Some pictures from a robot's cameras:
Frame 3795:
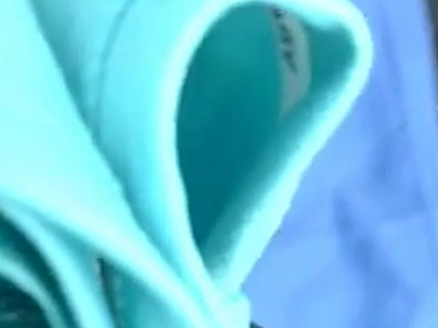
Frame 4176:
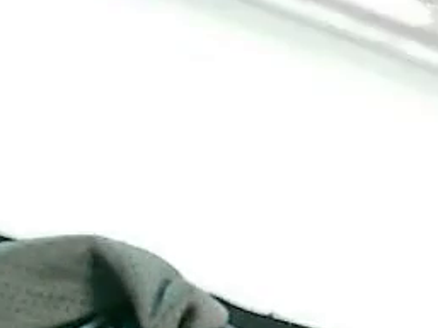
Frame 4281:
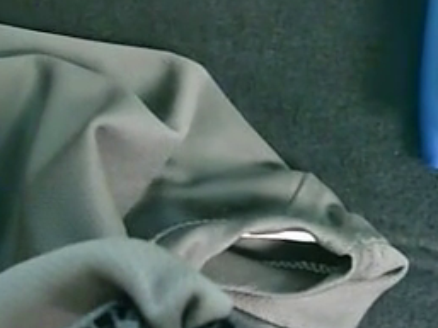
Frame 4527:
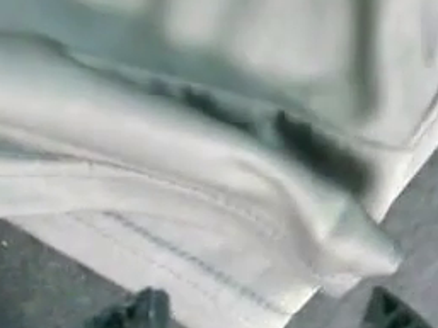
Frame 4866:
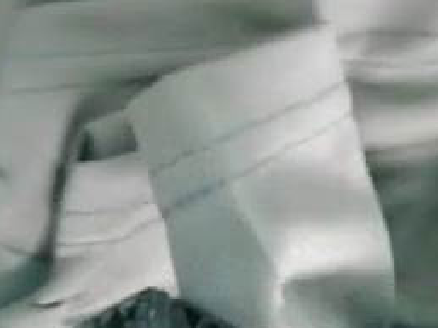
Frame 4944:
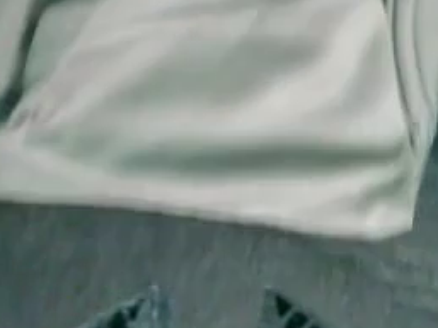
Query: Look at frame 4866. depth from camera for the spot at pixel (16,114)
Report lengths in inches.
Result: about 6.6 inches
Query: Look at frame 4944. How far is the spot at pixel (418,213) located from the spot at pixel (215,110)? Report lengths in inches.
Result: about 3.3 inches
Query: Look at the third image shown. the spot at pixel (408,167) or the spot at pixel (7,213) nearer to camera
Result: the spot at pixel (7,213)
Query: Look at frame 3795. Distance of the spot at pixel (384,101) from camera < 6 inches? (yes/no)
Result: no
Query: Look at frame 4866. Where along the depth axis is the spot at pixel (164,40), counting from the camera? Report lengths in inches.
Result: about 6.4 inches
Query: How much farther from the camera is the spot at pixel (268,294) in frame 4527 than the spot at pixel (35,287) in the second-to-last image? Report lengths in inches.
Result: 1.4 inches
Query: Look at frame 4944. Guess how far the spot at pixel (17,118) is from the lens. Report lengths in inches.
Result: about 9.7 inches
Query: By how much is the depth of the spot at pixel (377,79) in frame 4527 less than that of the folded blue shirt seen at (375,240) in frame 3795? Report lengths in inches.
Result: 4.6 inches
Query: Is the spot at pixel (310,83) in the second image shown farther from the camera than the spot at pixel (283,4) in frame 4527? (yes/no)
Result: yes
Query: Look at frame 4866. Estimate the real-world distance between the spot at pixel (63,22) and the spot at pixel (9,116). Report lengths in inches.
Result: about 0.9 inches
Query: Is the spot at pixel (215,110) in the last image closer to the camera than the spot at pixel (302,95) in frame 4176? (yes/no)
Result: yes
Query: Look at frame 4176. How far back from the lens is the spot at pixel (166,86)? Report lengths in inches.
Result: about 20.2 inches
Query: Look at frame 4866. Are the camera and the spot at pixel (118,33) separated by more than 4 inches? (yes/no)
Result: yes
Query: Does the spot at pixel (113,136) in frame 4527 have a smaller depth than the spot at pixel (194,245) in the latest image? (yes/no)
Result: yes
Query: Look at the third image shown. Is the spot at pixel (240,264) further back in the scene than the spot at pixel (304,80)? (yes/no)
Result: no
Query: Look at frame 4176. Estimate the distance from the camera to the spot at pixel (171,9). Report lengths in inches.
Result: about 18.9 inches
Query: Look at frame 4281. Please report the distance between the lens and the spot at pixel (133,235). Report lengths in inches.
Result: about 8.8 inches
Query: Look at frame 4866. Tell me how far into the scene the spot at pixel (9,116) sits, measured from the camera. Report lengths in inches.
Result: about 6.6 inches
